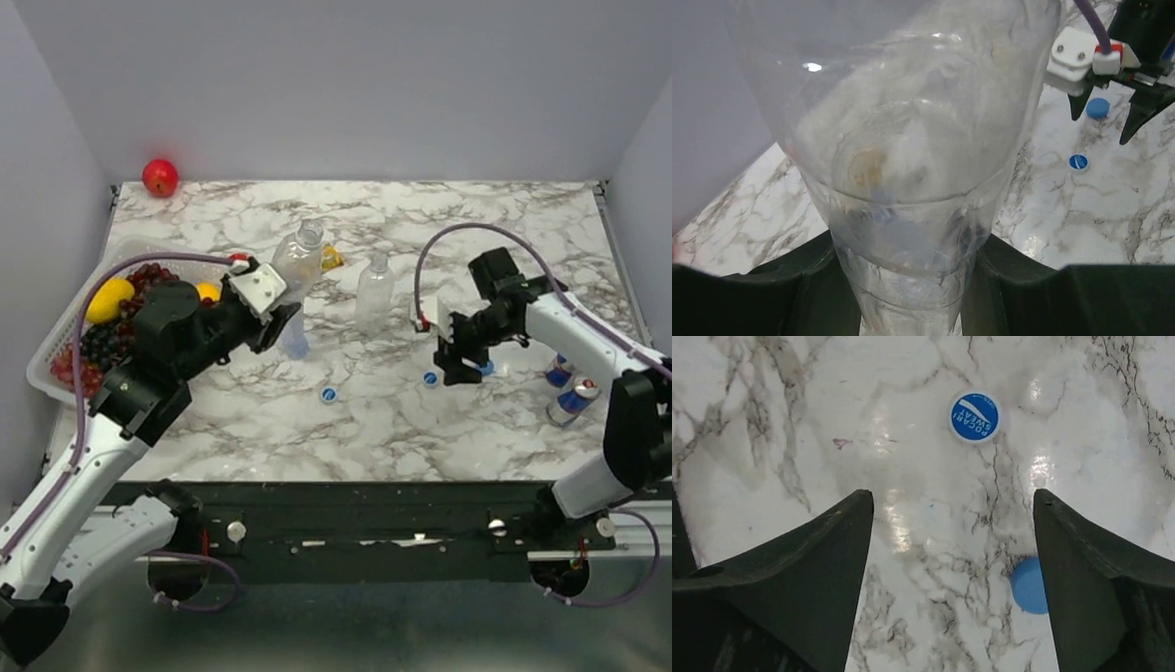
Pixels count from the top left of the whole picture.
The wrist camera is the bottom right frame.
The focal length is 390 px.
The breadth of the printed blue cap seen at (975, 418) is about 2.6 centimeters.
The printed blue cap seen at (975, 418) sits 20.6 centimeters from the camera.
